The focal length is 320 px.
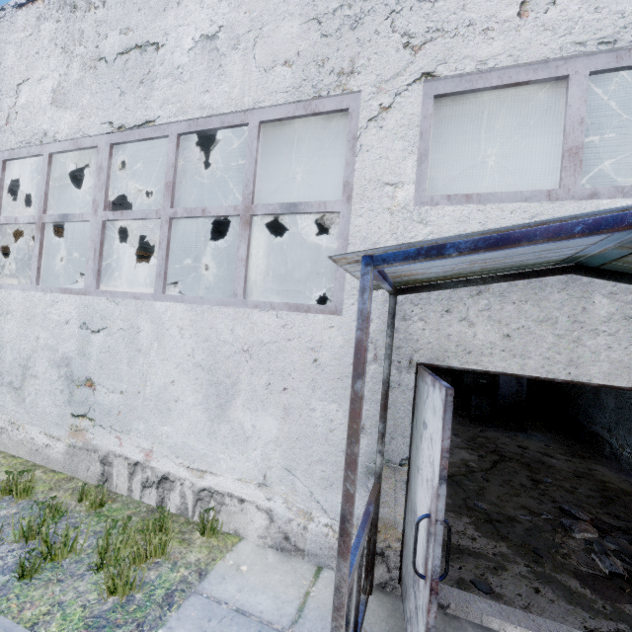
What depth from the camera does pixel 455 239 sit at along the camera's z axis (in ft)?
5.45

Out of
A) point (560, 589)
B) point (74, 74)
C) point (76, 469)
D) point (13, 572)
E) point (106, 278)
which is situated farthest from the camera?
point (106, 278)

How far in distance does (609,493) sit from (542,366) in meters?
4.83

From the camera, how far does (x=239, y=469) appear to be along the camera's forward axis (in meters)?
3.78

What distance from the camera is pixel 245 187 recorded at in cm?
398

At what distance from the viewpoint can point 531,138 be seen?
6.91 meters

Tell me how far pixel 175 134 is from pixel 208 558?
17.3 ft

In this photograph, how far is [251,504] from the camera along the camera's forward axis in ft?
12.2

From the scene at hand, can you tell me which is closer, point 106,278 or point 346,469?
point 346,469

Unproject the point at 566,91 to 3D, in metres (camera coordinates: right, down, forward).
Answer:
(2.31, -2.07, 2.92)

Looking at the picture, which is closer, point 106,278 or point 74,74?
point 74,74

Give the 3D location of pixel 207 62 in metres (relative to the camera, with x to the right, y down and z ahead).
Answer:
(-1.44, -3.38, 4.22)

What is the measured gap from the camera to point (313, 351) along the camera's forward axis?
354 cm

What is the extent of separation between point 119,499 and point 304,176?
893cm

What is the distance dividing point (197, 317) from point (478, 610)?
13.8 feet

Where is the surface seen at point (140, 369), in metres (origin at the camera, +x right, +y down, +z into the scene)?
(-2.42, 0.74, 4.37)

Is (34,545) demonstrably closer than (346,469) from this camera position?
No

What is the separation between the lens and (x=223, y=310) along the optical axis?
3.96m

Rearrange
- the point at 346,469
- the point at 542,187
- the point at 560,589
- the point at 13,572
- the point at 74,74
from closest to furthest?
the point at 346,469 < the point at 13,572 < the point at 560,589 < the point at 74,74 < the point at 542,187

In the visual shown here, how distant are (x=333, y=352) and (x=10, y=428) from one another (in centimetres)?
577

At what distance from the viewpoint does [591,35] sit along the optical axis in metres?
2.80

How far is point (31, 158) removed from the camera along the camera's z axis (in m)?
5.59

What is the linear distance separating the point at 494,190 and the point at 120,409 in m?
10.8
